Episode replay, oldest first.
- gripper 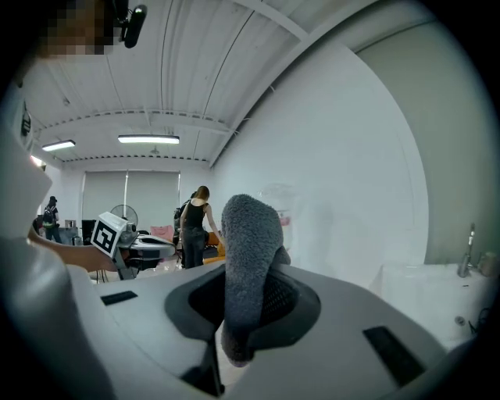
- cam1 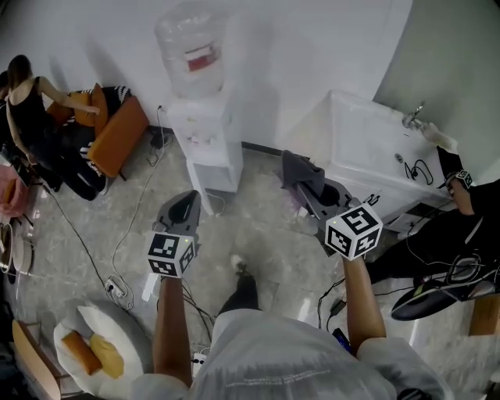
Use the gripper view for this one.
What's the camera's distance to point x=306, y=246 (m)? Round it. 0.9 m
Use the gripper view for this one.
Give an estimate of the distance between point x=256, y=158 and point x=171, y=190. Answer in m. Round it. 3.1 m
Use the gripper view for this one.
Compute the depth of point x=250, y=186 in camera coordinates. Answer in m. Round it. 1.7 m
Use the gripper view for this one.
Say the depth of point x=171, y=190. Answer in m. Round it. 3.3 m
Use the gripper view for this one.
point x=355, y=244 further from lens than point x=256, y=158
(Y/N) N
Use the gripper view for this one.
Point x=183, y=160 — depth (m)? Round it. 3.4 m
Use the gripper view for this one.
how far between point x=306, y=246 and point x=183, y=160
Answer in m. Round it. 3.9 m
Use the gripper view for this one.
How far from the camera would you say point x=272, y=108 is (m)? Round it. 1.3 m
